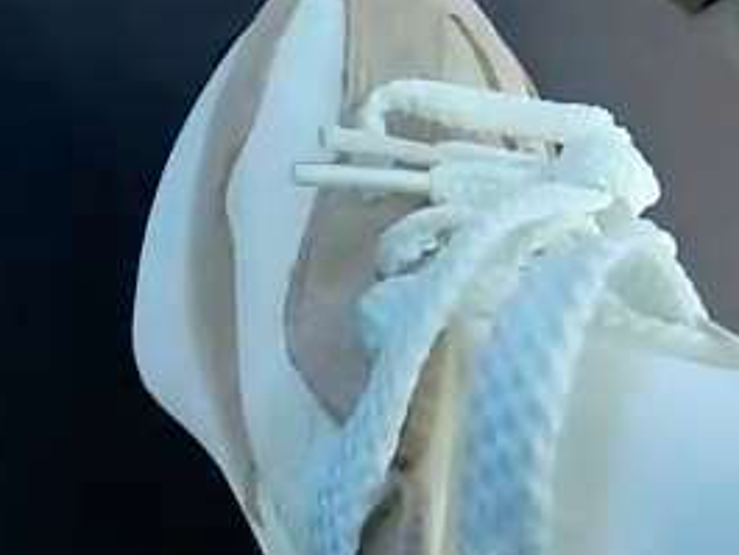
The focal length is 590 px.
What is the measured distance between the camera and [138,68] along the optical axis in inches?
7.90

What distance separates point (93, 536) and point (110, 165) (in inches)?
4.82

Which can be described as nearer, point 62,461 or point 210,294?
point 210,294

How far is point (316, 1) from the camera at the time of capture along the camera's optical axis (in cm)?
10.8

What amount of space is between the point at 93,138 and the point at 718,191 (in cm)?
43.1

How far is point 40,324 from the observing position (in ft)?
0.53

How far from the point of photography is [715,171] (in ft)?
1.35

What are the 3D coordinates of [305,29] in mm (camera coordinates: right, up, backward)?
(-11, 48, -105)

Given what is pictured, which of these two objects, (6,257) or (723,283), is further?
(723,283)

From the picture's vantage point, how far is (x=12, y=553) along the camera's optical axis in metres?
0.14

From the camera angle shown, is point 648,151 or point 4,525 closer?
point 4,525

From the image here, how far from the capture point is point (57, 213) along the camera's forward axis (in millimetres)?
174

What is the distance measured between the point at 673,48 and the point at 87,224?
1.559 ft

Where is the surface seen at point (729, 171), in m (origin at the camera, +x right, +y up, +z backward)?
(0.305, 0.100, -0.431)

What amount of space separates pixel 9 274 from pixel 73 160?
0.148 feet

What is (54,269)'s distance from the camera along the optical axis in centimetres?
16.9

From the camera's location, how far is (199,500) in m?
0.17
